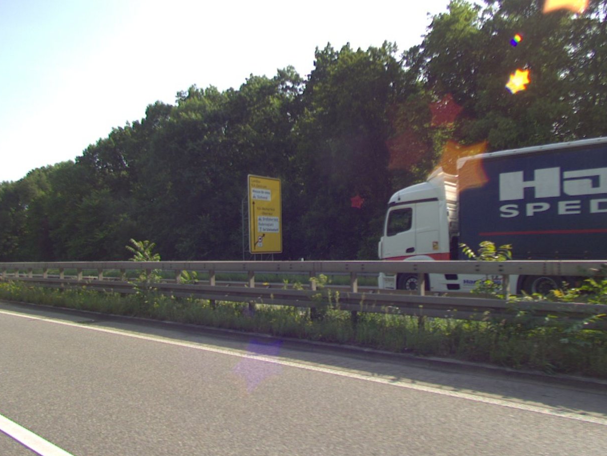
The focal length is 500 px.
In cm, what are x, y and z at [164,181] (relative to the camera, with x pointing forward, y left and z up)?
(6410, 1786, 584)

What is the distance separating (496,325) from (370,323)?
2213 millimetres

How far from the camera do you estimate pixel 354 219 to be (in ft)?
145

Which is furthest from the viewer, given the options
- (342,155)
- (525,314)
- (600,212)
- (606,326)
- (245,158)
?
(245,158)

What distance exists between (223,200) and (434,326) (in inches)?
2246

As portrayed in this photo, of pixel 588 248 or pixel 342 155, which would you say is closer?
pixel 588 248

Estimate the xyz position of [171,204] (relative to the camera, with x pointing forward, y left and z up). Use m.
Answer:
(63.70, 17.00, 2.92)

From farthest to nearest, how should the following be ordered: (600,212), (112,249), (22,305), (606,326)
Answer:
1. (112,249)
2. (22,305)
3. (600,212)
4. (606,326)

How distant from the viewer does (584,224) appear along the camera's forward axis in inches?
473

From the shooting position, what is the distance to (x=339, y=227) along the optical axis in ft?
143

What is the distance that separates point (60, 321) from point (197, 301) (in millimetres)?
3511

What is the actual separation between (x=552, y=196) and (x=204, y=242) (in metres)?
53.4

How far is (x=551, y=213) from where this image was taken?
12514 mm

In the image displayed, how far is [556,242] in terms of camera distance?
40.8 feet

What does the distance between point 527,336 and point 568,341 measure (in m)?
0.55

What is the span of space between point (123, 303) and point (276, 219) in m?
20.8

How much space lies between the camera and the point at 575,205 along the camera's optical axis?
12.2 meters

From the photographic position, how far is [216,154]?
64.2 m

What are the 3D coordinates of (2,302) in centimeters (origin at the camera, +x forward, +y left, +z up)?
(1665, 1022, -244)

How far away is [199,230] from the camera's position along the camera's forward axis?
64024 mm

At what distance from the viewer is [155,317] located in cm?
1087

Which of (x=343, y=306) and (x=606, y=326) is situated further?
(x=343, y=306)

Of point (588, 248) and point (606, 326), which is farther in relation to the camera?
point (588, 248)
